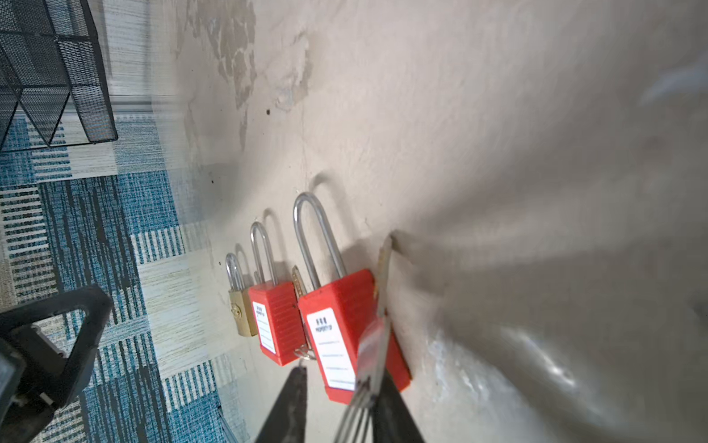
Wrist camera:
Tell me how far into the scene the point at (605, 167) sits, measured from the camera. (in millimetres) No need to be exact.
61 millimeters

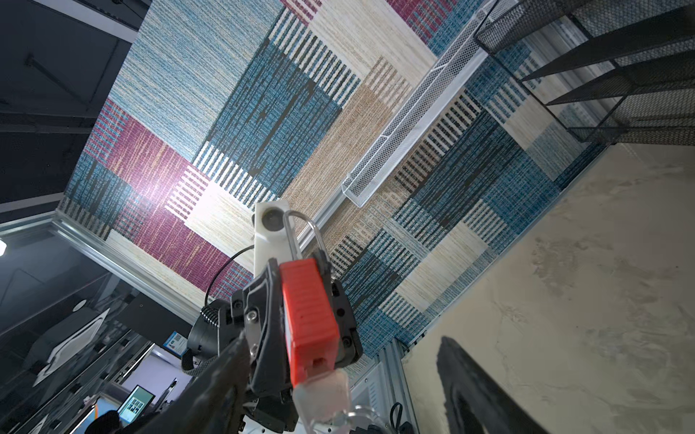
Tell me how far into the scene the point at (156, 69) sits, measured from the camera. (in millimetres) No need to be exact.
542 millimeters

